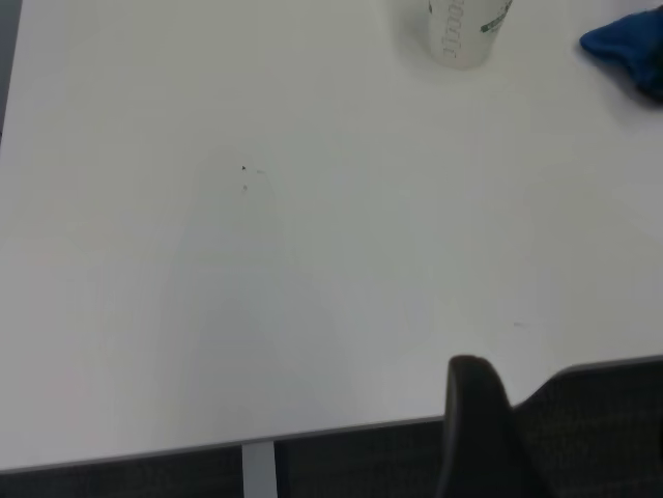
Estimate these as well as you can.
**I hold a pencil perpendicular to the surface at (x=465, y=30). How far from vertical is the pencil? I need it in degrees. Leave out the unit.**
74

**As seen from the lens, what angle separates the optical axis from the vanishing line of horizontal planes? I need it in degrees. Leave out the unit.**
63

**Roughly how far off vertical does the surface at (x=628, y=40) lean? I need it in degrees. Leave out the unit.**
60

